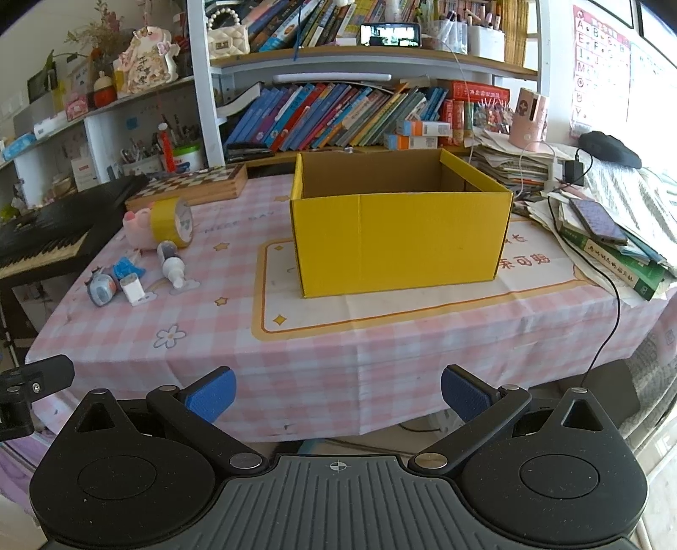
- In this picture, how far from the camera is the pink checked tablecloth near (339, 347)? Roughly is fine.
- ~31 centimetres
- Give me the range from the camera to the wooden chessboard box near (191, 184). Roughly is fine.
- ~63 centimetres
- What's the distance between the spray bottle near (171, 265) and the white charger plug near (132, 289)? Roughly is fine.
- ~7 centimetres
- How far is it from the pink checked tablecloth near (339, 347) over to the wooden chessboard box near (191, 184)? Roughly is fine.
- ~55 centimetres
- 20 centimetres: is the spray bottle near (171, 265) farther than that from the camera? Return a boolean.
- True
- How far is the small toy car near (100, 288) from where the picture was taken? Roughly is fine.
- ~35 centimetres
- Which of these is closer to the viewer: the phone near (597, 220) or the open yellow cardboard box near (400, 241)?
- The open yellow cardboard box
